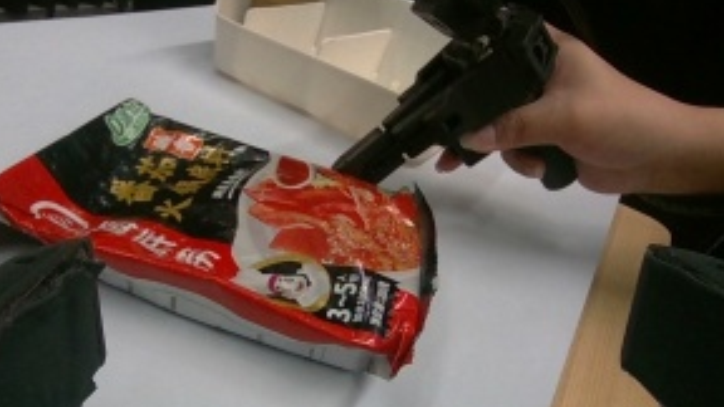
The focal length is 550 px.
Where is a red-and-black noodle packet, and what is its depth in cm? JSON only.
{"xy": [262, 242], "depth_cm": 25.2}
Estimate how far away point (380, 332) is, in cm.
21.7
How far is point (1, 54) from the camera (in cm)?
41.3
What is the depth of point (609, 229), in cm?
45.6
